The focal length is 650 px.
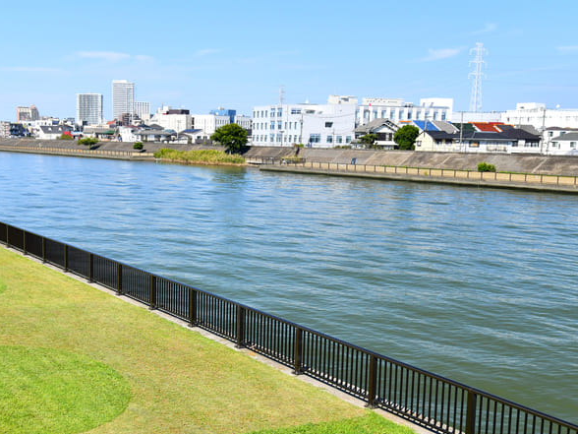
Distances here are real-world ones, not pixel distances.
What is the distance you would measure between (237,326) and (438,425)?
530 cm

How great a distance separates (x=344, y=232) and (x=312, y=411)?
3375cm

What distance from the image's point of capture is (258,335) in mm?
14339

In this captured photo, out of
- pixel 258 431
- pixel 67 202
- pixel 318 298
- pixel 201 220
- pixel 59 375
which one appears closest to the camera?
pixel 258 431

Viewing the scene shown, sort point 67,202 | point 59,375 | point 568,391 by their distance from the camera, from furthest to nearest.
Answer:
point 67,202, point 568,391, point 59,375

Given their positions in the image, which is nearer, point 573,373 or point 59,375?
point 59,375

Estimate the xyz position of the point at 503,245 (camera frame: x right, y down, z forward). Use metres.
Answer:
(13.07, 1.82, 41.68)

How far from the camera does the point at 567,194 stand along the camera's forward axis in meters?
80.1

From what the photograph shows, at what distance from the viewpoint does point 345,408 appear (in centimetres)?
1137

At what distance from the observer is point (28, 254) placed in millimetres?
24871

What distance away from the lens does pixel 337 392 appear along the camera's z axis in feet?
40.3

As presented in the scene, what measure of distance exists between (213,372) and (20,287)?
929 cm

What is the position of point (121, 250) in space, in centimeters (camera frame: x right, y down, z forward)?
(-915, 183, 3470)

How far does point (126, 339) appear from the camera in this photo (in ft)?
47.5

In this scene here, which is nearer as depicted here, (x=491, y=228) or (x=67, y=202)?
(x=491, y=228)

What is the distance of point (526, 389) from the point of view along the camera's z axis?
1694 cm

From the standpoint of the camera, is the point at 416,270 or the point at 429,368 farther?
the point at 416,270

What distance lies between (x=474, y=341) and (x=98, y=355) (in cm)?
1232

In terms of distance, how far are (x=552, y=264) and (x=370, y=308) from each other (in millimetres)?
16220

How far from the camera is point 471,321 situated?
914 inches

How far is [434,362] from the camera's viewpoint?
60.3 ft

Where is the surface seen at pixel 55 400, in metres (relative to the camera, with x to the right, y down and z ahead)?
(-3.99, 3.14, 10.65)

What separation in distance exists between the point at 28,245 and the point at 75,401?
1586 centimetres
